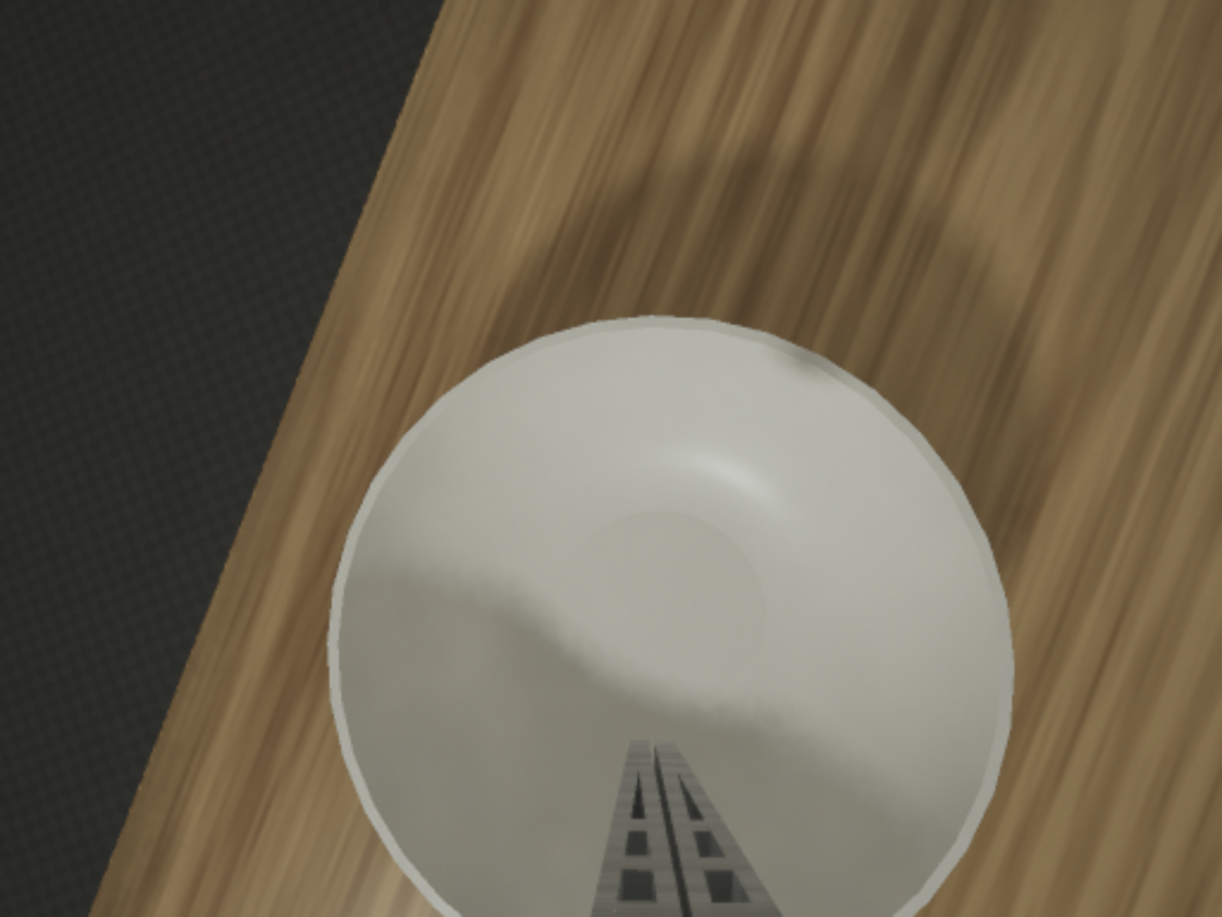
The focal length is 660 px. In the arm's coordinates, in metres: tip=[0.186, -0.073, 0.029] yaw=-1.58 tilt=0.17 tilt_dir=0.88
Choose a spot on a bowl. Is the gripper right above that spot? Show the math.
Bowl: pixel (669, 607)
Where the gripper would land: (669, 629)
Offset right in the picture ≈ 0.000 m
Offset up in the picture ≈ 0.007 m
Picture right, in the arm's axes = (cos(yaw), sin(yaw)) = (cos(-1.58), sin(-1.58)) = (-0.009, -1.000)
Picture up, in the arm's axes = (-sin(yaw), cos(yaw)) = (1.000, -0.009)
Move = offset right × picture right + offset up × picture up = 0.000 × (-0.009, -1.000) + 0.007 × (1.000, -0.009) = (0.007, 0.000) m
Target = tip + move = (0.186, -0.073) + (0.007, 0.000) = (0.193, -0.073) m
Distance to move = √(0.007² + 0.000²) = 0.007 m
Lined up (within 0.02 m)? 0.007 < 0.02, so yes
